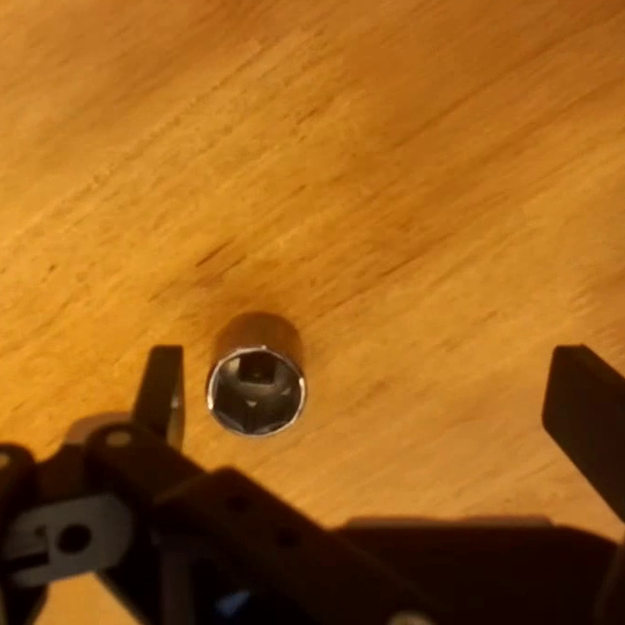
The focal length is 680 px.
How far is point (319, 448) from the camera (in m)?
0.213
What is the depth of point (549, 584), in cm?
8.4
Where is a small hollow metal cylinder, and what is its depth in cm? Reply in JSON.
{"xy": [257, 392], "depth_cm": 18.5}
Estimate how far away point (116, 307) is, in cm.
20.4
